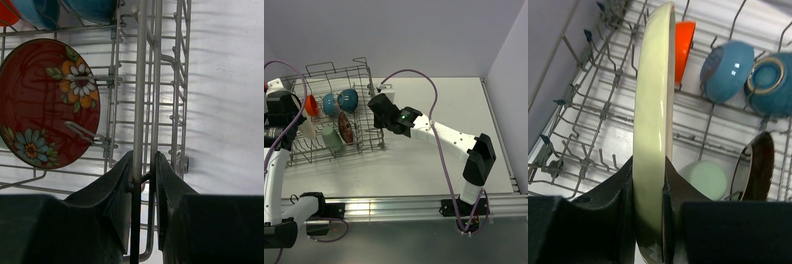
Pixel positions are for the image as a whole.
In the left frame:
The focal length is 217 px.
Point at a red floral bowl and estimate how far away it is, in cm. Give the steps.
Pixel: (46, 104)
Edges: (33, 39), (59, 168)
Size in pixels = √((59 − 33)² + (168 − 39)²) = 132 px
Physical size ≈ 14.9 cm
Distance from the camera = focal length × physical size / size in pixels = 217 × 14.9 / 132 = 24.5 cm
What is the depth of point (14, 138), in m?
0.220
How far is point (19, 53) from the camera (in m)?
0.221
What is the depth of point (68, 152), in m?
0.274
